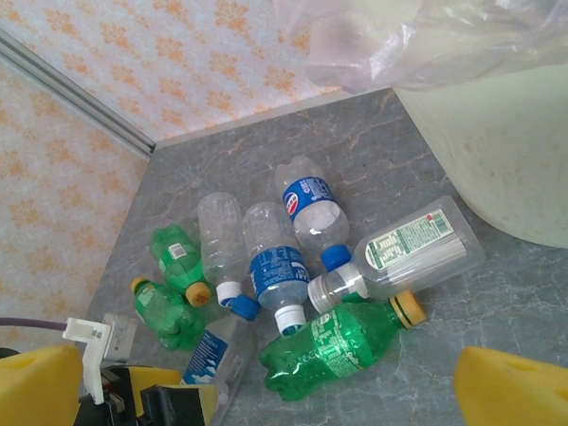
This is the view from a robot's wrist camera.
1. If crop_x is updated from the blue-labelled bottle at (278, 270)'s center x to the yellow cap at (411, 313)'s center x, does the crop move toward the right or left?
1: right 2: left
1
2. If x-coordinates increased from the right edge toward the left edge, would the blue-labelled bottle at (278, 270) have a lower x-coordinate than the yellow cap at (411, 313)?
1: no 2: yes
1
